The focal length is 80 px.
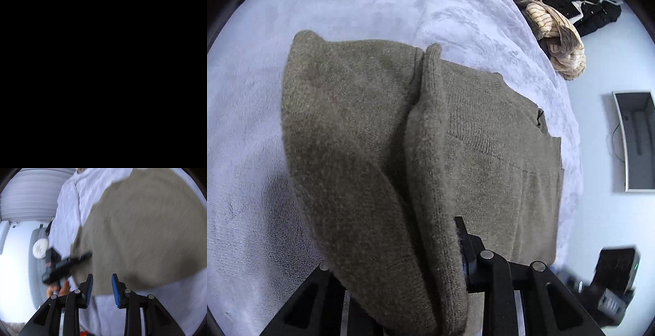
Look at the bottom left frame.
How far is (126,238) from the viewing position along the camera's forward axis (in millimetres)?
173

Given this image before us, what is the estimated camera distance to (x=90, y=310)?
10.71 inches

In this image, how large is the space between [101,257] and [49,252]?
15.2 cm

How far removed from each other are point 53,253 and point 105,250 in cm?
14.8

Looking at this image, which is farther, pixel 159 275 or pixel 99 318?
pixel 99 318

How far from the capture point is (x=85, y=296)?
75mm

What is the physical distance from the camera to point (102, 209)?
8.90 inches

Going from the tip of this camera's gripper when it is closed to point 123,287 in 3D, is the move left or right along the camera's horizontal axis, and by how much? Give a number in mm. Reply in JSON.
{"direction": "right", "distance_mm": 26}

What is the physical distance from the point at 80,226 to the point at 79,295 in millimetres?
316

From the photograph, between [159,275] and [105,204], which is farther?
[105,204]

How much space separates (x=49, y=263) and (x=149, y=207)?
0.892 feet

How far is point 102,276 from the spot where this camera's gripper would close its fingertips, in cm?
9.9

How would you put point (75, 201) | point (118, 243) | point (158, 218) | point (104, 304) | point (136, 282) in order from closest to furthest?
point (158, 218), point (136, 282), point (118, 243), point (104, 304), point (75, 201)

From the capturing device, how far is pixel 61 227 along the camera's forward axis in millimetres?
571

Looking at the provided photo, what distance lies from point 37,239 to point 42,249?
14.37 inches

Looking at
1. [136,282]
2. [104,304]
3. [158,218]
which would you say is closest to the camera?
[158,218]

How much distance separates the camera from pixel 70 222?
430mm

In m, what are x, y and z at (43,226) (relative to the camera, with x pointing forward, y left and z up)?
(1.477, 1.454, 0.735)

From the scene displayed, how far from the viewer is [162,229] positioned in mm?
114

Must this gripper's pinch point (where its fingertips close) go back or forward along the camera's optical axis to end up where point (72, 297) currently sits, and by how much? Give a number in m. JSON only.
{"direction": "back", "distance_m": 0.061}

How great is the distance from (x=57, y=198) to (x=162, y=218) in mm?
1779

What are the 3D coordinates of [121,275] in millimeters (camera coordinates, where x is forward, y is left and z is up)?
(181, -47, -47)

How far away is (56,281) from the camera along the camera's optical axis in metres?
0.174

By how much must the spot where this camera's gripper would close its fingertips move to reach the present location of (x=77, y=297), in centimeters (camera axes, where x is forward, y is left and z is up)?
(-5.6, 2.6, -0.7)

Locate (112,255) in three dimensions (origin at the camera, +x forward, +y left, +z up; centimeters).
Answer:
(20.1, -2.7, 0.0)

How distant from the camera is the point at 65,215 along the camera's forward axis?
51.7 centimetres

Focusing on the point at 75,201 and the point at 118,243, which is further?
the point at 75,201
